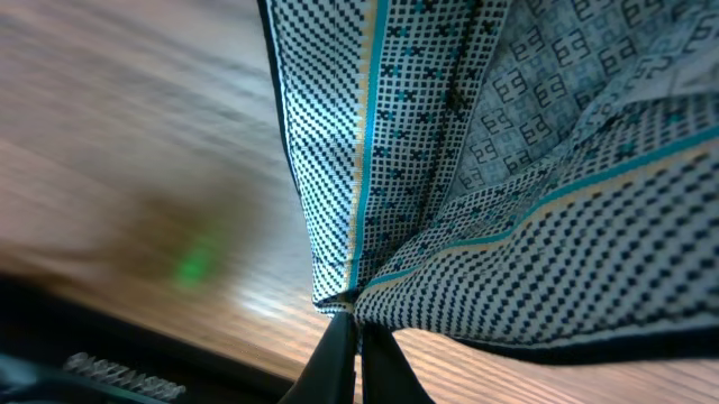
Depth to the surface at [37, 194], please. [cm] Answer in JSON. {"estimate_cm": 11.7}
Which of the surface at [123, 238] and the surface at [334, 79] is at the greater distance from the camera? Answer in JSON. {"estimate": "surface at [123, 238]"}
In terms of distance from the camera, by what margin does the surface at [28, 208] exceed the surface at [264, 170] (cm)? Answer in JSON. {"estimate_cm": 2.0}
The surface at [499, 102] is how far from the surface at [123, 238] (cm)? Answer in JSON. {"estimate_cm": 12.9}
